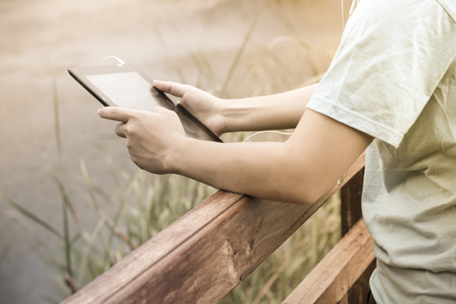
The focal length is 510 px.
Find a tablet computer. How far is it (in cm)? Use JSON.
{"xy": [134, 94], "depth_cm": 71.3}
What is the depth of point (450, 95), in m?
0.512
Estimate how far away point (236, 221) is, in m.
0.546
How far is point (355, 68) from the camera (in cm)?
49.2
